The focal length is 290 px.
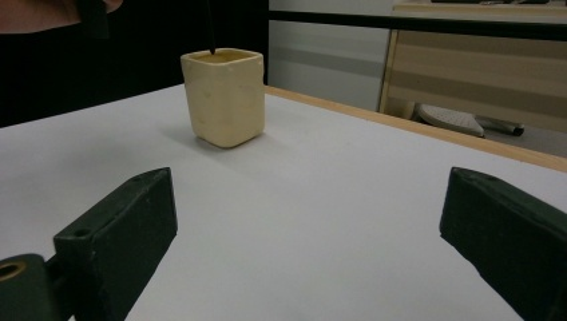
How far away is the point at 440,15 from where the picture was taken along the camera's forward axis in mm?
1199

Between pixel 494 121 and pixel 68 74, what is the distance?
227.1 cm

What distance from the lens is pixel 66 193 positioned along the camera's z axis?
0.295 m

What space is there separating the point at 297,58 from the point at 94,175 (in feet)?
5.016

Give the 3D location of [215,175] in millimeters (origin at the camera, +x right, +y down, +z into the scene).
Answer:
(-74, 16, 324)

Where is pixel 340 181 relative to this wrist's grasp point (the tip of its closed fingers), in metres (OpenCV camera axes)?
(0.054, 0.014, 0.203)

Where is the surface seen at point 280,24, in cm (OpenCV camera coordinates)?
(-1.1, -78.5, 166.3)

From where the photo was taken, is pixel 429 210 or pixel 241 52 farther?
pixel 241 52

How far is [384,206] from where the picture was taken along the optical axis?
279 millimetres

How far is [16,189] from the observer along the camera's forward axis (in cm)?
30.0

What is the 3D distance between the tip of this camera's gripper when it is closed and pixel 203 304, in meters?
0.131

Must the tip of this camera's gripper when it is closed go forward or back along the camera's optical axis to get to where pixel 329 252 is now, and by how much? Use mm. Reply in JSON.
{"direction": "forward", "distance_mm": 117}

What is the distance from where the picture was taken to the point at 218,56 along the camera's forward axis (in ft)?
1.298

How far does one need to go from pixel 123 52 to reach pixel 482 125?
6.594ft

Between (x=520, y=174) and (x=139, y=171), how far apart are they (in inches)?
17.07

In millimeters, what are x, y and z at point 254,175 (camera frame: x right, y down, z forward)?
(-31, 16, 324)

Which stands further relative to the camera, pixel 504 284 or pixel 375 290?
pixel 375 290

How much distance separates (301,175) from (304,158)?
3.9 cm

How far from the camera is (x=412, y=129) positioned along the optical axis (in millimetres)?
478

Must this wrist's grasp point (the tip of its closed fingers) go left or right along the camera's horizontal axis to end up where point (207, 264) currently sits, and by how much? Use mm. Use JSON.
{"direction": "left", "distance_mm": 65}

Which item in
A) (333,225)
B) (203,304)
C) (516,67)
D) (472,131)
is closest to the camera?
(203,304)

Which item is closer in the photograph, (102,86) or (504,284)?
(504,284)

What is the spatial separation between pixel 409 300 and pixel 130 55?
111.7cm

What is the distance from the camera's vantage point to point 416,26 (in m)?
1.013

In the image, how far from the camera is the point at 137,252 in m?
0.070

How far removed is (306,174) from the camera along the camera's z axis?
32.6 centimetres

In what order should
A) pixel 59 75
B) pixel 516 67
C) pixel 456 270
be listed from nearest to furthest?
pixel 456 270 → pixel 59 75 → pixel 516 67
